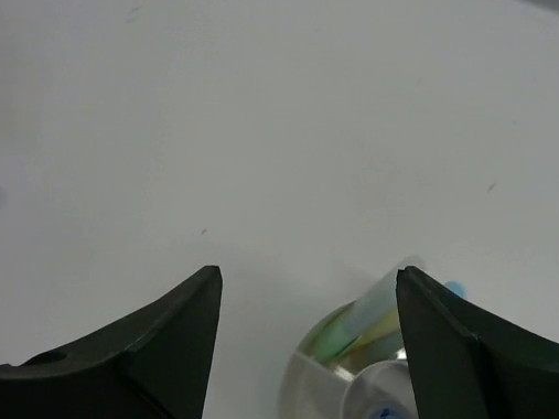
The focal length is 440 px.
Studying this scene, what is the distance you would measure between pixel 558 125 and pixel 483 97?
75mm

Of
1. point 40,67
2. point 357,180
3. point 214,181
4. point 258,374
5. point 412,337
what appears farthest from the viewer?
point 40,67

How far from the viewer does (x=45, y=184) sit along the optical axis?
1.619 ft

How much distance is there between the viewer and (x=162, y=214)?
44.9 cm

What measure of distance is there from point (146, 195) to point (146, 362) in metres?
0.394

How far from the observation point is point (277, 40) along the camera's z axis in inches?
19.59

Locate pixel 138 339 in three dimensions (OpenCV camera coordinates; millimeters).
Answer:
(-28, 26, 89)

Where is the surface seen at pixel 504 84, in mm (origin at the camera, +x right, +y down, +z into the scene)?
(226, -126, 418)

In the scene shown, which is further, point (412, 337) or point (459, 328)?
point (412, 337)

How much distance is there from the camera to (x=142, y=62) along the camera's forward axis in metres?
0.528

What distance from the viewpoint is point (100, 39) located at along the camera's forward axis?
0.556m

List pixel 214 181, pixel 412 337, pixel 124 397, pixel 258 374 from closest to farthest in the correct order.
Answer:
pixel 124 397, pixel 412 337, pixel 258 374, pixel 214 181

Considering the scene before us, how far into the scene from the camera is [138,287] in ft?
1.399

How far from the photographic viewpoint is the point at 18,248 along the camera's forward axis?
1.547ft

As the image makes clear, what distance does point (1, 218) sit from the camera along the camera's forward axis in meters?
0.490

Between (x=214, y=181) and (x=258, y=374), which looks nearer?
(x=258, y=374)

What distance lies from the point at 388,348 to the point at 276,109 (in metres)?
0.280

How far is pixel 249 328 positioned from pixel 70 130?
314 mm

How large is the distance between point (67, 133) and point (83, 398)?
0.509m

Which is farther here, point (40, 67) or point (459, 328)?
point (40, 67)

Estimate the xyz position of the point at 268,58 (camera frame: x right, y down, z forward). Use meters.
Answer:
(-0.012, -0.169, 0.491)

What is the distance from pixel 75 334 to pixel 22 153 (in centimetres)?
22.7

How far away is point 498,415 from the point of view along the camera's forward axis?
0.067 meters
